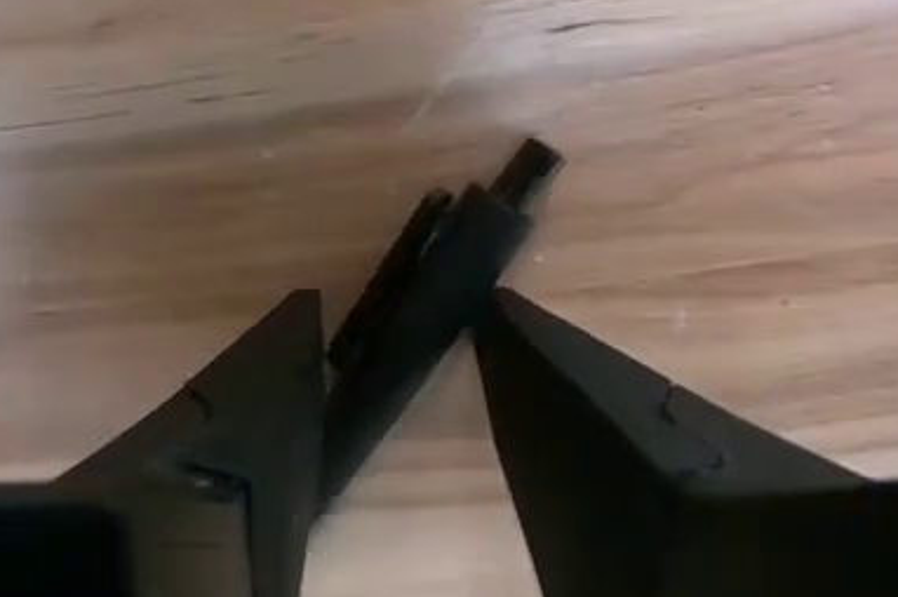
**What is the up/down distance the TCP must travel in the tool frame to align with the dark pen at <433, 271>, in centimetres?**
Up: 0.9 cm

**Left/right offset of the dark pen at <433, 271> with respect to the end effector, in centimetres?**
Right: 0.2 cm

